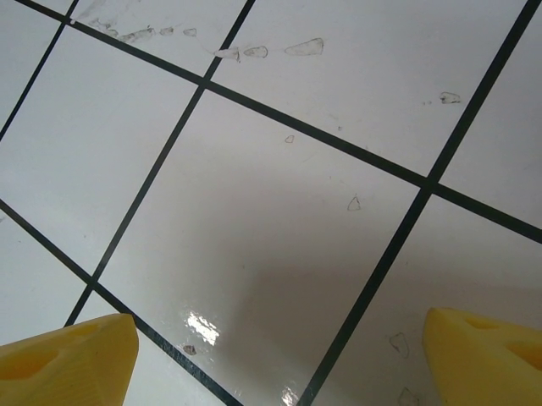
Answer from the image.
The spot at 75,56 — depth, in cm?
17.1

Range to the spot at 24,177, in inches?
6.6

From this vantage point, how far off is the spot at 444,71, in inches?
4.5

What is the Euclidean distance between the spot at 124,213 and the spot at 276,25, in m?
0.103

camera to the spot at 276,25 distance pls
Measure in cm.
13.8

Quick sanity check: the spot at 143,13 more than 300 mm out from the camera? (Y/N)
N

